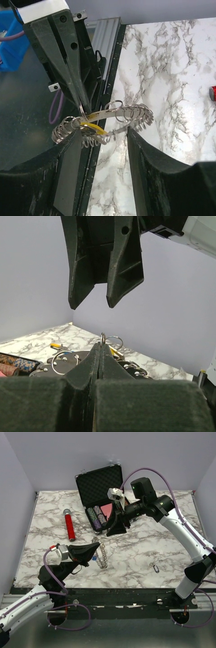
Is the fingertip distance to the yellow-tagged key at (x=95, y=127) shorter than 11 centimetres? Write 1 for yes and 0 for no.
1
